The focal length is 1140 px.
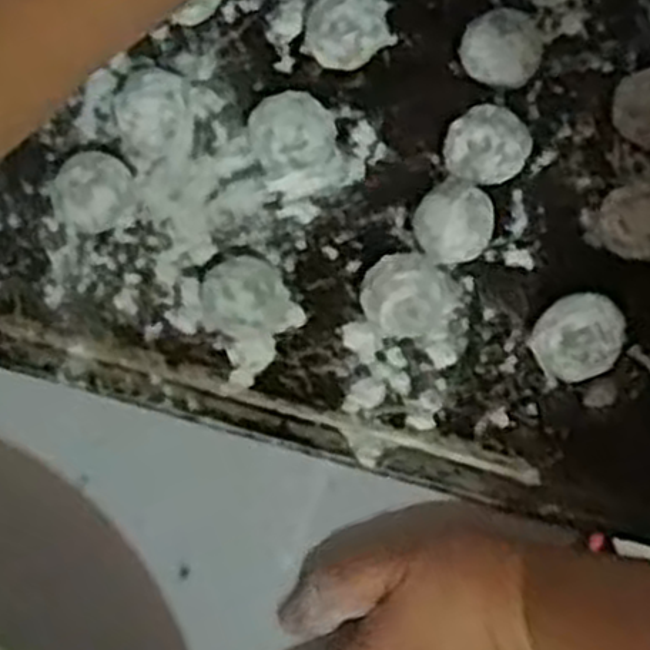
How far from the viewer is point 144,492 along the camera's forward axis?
0.49 m

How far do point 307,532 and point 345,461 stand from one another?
36 millimetres

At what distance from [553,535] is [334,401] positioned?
111 mm

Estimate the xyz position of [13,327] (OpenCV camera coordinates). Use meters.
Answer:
(-0.140, 0.001, 0.502)

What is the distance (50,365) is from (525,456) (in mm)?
215

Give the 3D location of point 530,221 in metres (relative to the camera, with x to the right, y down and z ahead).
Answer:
(0.096, -0.048, 0.546)

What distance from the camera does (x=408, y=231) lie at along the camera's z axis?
0.54 meters

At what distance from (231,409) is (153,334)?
0.05m

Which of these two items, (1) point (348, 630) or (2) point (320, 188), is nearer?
(1) point (348, 630)

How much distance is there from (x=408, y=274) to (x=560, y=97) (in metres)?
0.13

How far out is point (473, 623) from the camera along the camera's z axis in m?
0.46

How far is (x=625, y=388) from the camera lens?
0.53 meters

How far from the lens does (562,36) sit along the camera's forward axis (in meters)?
0.57

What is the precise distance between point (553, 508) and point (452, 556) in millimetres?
63

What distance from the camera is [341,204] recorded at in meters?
0.54

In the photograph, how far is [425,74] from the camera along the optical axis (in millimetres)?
560

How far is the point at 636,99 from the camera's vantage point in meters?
0.54

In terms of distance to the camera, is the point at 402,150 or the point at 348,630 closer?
the point at 348,630

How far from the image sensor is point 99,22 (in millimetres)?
394

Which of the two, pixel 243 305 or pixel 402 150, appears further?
pixel 402 150

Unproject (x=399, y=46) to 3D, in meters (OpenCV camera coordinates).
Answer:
(0.036, -0.136, 0.561)
